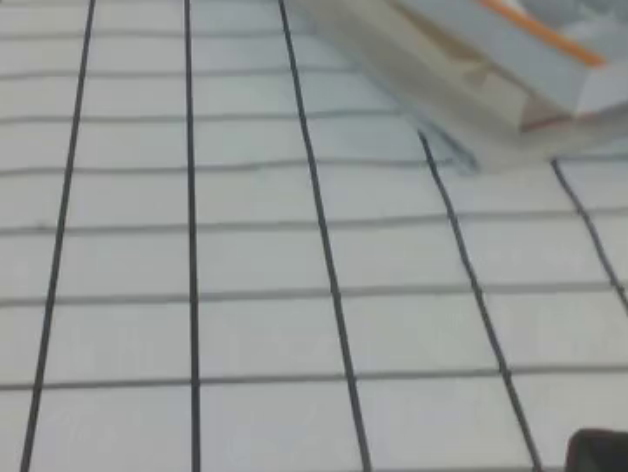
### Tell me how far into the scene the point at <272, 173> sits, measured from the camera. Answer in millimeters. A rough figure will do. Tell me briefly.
That's 419mm.

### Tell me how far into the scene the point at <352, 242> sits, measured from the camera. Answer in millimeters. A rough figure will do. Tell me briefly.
That's 382mm.

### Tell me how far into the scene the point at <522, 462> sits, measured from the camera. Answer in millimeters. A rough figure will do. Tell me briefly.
That's 296mm.

